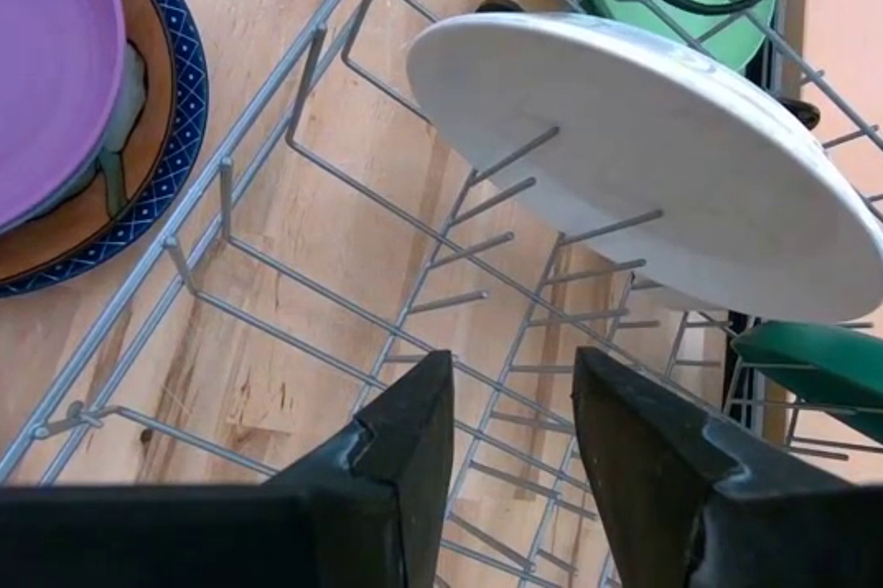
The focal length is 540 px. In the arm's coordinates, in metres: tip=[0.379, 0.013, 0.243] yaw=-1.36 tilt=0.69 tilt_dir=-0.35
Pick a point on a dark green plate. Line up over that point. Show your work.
Dark green plate: at (870, 373)
Spot straight below the gripper: (317, 394)
Gap right in the image: about 0.247 m
Gap up in the image: about 0.009 m
Image right, in the arm's axes = (cos(yaw), sin(yaw)) = (cos(-1.36), sin(-1.36)) = (0.209, -0.978)
Image up, in the arm's axes = (-sin(yaw), cos(yaw)) = (0.978, 0.209)
Move = gap right * image right + gap up * image up = 0.247 * (0.209, -0.978) + 0.009 * (0.978, 0.209) = (0.060, -0.240) m
New position = tip + move = (0.379, 0.013) + (0.060, -0.240) = (0.439, -0.227) m
Distance to move = sqrt(0.060^2 + (-0.240)^2) = 0.247 m
Lined up already (within 0.02 m)? 0.247 >= 0.02, so no
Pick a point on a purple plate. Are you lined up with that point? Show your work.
Purple plate: at (32, 50)
Spot straight below the gripper: (317, 394)
Gap right in the image: about -0.148 m
Gap up in the image: about 0.152 m
Image right, in the arm's axes = (cos(yaw), sin(yaw)) = (cos(-1.36), sin(-1.36)) = (0.209, -0.978)
Image up, in the arm's axes = (-sin(yaw), cos(yaw)) = (0.978, 0.209)
Move = gap right * image right + gap up * image up = -0.148 * (0.209, -0.978) + 0.152 * (0.978, 0.209) = (0.118, 0.177) m
New position = tip + move = (0.379, 0.013) + (0.118, 0.177) = (0.497, 0.190) m
Distance to move = sqrt(0.118^2 + 0.177^2) = 0.213 m
Lined up (within 0.02 m)? 0.213 >= 0.02, so no
